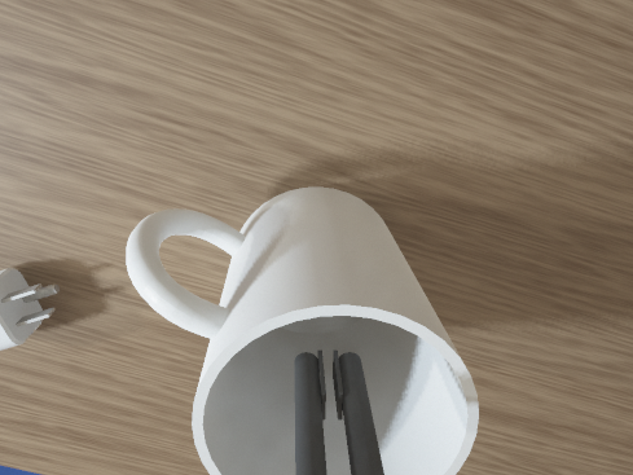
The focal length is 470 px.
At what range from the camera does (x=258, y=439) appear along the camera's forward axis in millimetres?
159

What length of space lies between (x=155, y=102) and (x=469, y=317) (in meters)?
0.179

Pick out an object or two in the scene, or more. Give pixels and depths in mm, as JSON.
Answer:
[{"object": "mug", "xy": [298, 280], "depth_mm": 128}]

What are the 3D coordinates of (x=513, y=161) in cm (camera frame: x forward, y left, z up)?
(21.1, -8.5, 3.3)

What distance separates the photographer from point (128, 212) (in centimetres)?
20.9

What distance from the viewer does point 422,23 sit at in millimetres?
188

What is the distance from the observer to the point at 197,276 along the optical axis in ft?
0.732

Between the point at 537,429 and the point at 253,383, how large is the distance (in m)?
0.179

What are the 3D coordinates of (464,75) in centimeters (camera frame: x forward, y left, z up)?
(19.7, -6.0, 6.6)

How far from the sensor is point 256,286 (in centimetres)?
13.5

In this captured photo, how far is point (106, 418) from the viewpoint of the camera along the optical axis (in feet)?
0.827

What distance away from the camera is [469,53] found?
0.193m

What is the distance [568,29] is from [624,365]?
0.567 ft

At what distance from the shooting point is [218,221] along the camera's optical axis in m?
0.186
